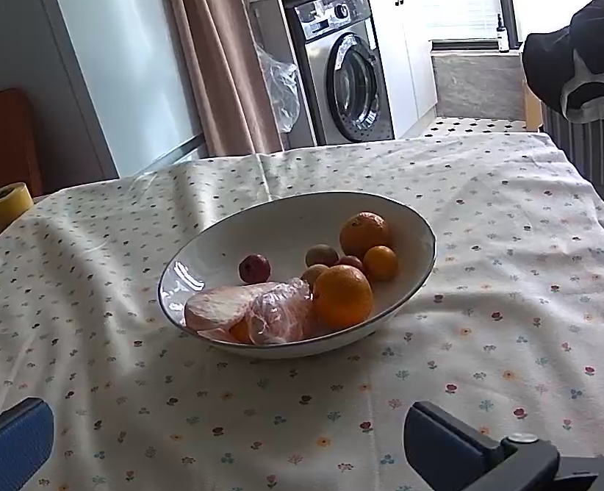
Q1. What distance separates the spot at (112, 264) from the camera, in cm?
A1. 53.0 cm

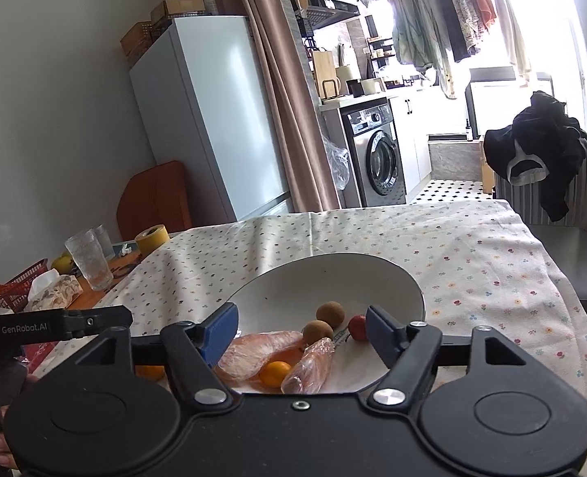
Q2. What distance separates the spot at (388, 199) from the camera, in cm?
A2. 200.8 cm

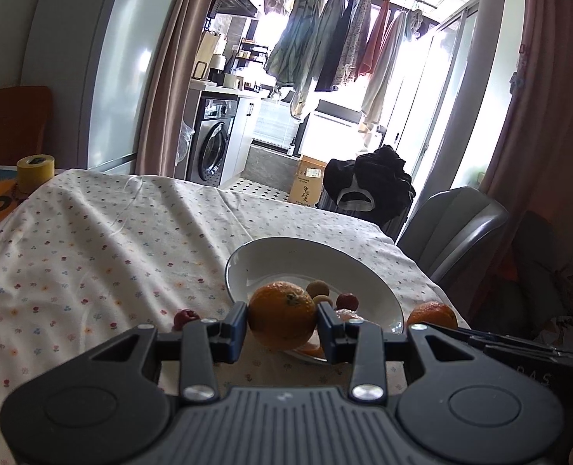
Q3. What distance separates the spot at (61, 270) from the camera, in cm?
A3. 24.6 cm

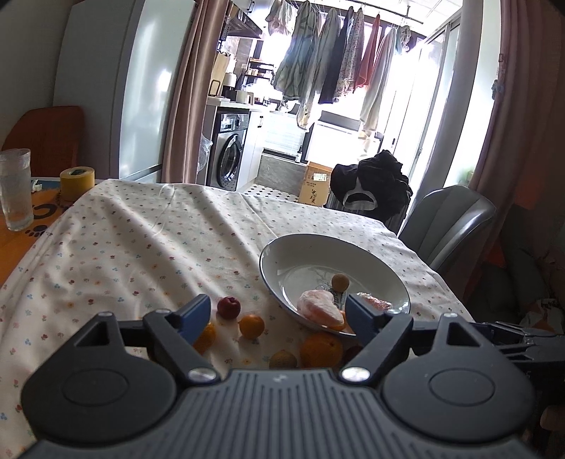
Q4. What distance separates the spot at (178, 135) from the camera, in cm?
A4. 115.8 cm

